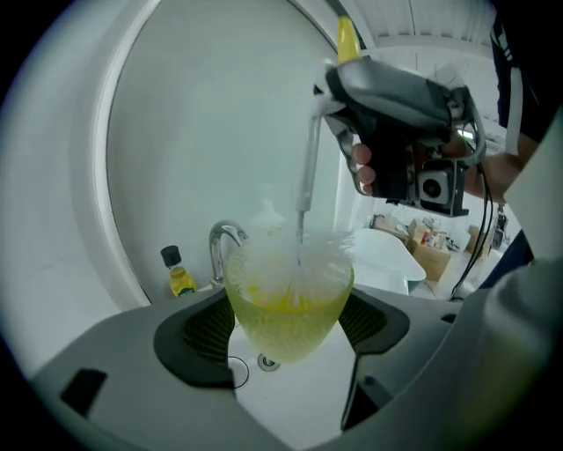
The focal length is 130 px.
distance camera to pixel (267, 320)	7cm
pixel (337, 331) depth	35cm
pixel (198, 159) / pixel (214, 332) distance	38cm
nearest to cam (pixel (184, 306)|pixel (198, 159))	pixel (184, 306)
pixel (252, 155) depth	41cm
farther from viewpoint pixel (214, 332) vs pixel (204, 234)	pixel (204, 234)
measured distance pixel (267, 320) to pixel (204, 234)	36cm
